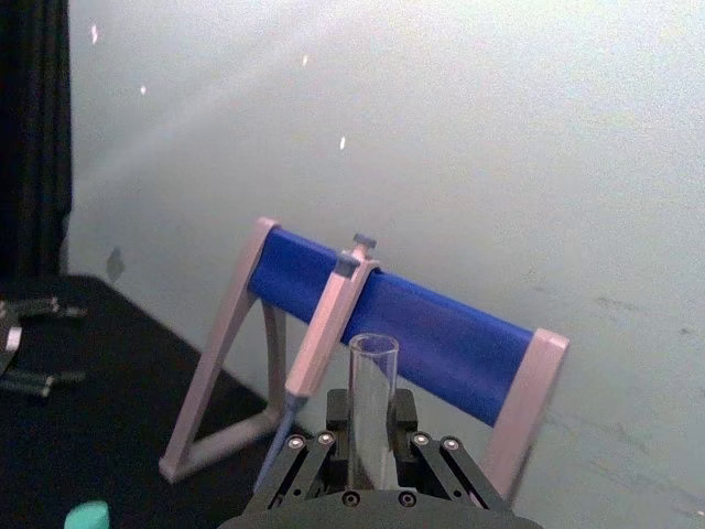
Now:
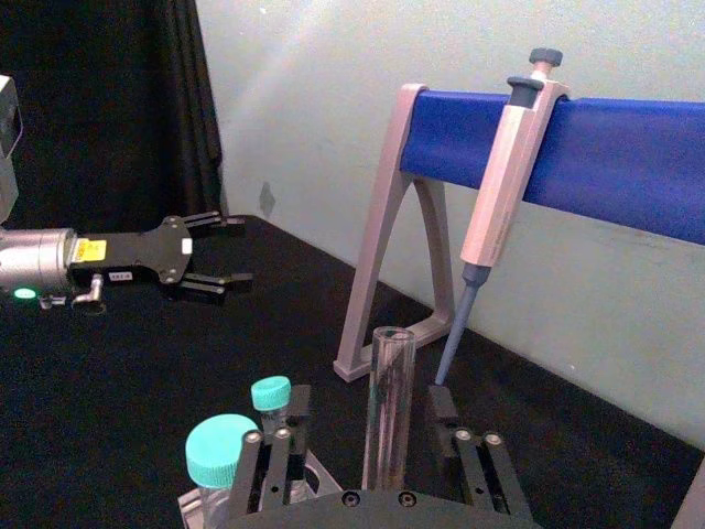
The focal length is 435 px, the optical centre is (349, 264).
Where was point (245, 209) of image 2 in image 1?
[88, 268]
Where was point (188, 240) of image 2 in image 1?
[17, 330]
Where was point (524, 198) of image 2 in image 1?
[341, 341]
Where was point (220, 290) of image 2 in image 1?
[45, 391]
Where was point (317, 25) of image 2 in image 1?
[193, 123]
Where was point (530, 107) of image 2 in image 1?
[349, 278]
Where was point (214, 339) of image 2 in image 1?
[23, 433]
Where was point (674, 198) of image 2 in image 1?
[437, 366]
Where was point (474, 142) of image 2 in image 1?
[309, 285]
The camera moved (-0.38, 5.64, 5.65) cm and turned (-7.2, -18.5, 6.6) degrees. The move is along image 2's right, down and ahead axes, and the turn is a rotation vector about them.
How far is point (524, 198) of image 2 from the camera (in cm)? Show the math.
In image 1: (341, 341)
Lens distortion: small
With the camera's turn undone = (341, 341) rotated by (7.2, 18.5, -6.6) degrees = (491, 280)
Disparity in y = 280 - 198 = 82 px
Pixels from centre = 280 - 264 = 16 px
Depth = (focal length × move down - pixels from centre × move ahead) / disparity = (435 × 5.64 - 16 × 5.65) / 82 = (2453.4 - 90.4) / 82 = 2363 / 82 = 28.8 cm
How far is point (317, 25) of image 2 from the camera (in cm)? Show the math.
In image 1: (193, 123)
Lens distortion: small
With the camera's turn undone = (193, 123) rotated by (7.2, 18.5, -6.6) degrees = (318, 82)
Disparity in y = 82 - 25 = 57 px
Pixels from centre = 82 - 264 = -182 px
Depth = (focal length × move down - pixels from centre × move ahead) / disparity = (435 × 5.64 - (-182) × 5.65) / 57 = (2453.4 - (-1028.3)) / 57 = 3481.7 / 57 = 61.1 cm
